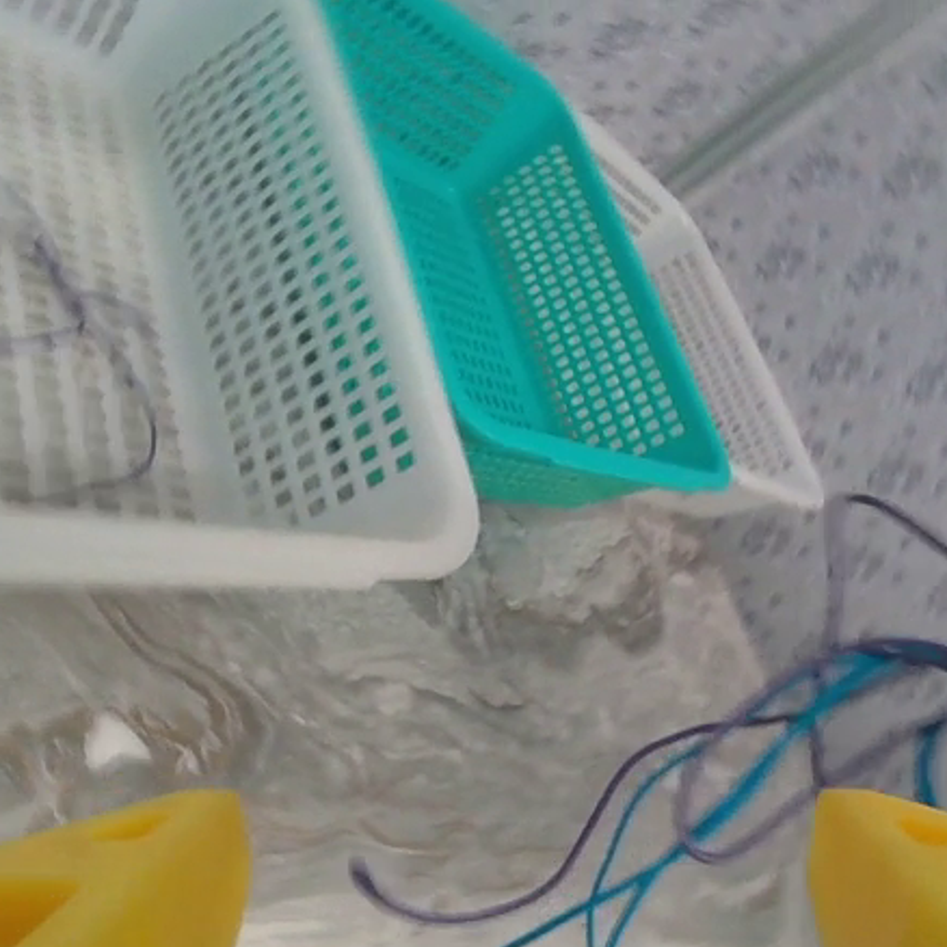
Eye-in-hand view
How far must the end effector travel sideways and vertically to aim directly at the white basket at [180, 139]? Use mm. The move is 165 millimetres to the left and 62 millimetres up.
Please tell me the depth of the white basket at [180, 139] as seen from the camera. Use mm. The depth is 401 millimetres.
